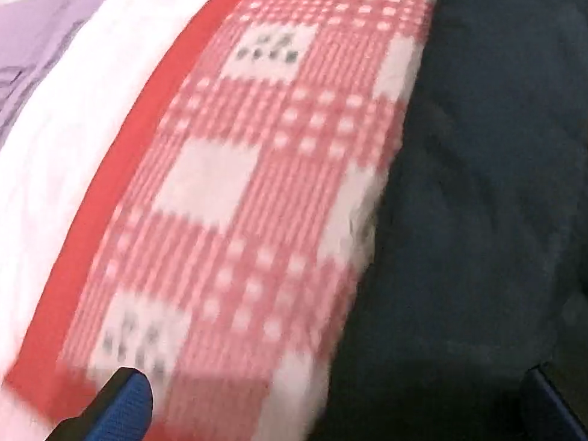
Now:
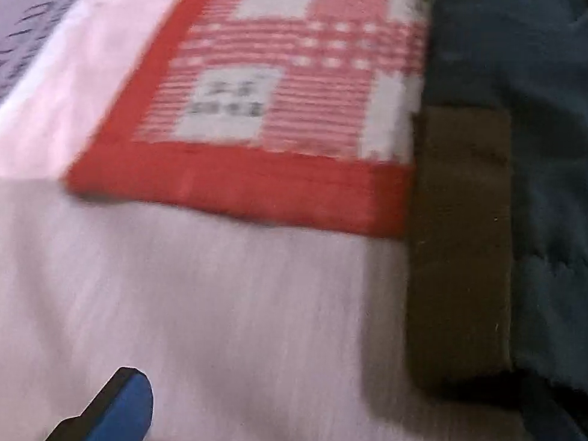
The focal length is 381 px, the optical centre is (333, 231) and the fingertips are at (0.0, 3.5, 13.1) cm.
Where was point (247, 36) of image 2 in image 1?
[163, 245]
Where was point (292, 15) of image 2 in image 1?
[214, 221]
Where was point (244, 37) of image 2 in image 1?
[160, 246]
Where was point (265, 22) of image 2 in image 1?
[185, 226]
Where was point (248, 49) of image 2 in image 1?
[162, 268]
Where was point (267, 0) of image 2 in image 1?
[195, 182]
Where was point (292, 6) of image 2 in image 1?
[217, 203]
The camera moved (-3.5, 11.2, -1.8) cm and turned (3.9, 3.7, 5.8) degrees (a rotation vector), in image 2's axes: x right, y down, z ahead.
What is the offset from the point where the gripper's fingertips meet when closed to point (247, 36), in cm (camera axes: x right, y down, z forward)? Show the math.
Match in image 1: (163, 245)
Lens distortion: too large to triangulate
Estimated depth ≈ 18.2 cm
Right of the camera ≈ -4.7 cm
Down from the camera ≈ -10.5 cm
From the fingertips = (right, down, depth) − fingertips = (-4.7, -10.5, 18.2) − (0.0, 3.5, 13.1) = (-4.7, -14.0, 5.1) cm
Is that point where the fingertips would close? no
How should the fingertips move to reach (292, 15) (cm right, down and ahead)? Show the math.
Match in image 1: (214, 221)
Lens distortion: too large to triangulate
Estimated depth ≈ 18.3 cm
Right of the camera ≈ -2.2 cm
Down from the camera ≈ -11.8 cm
From the fingertips = (right, down, depth) − fingertips = (-2.2, -11.8, 18.3) − (0.0, 3.5, 13.1) = (-2.2, -15.3, 5.2) cm
Is that point where the fingertips would close? no
